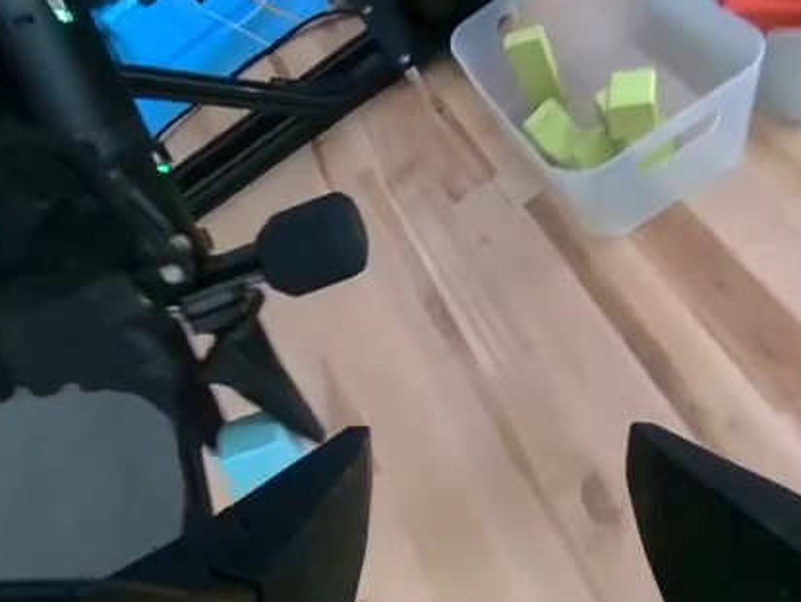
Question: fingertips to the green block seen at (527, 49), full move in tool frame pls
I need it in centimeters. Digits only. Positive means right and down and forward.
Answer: (+4.7, -9.6, +42.0)

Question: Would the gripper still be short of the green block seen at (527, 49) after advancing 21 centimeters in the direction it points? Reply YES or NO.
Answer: YES

